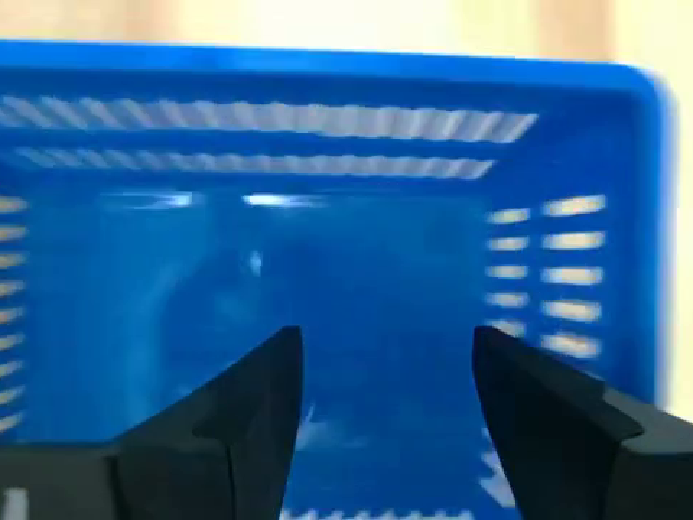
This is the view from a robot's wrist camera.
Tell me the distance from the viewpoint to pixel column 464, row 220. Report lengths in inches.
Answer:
5.1 inches, roughly.
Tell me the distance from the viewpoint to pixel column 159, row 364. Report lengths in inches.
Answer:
5.1 inches, roughly.
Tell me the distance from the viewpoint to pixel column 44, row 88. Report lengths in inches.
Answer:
3.3 inches, roughly.
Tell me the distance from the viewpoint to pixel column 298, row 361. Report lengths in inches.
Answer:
3.8 inches, roughly.
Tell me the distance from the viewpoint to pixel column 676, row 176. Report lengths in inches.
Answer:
5.3 inches, roughly.
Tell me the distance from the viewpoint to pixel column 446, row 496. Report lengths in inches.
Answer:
5.1 inches, roughly.
